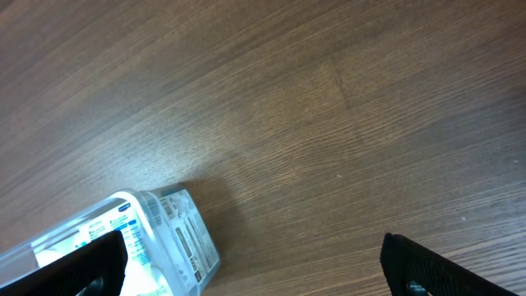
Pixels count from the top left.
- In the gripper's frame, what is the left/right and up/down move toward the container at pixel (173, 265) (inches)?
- 3.0in to the left; 4.7in down
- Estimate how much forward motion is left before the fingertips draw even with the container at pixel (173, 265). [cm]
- 9.6cm
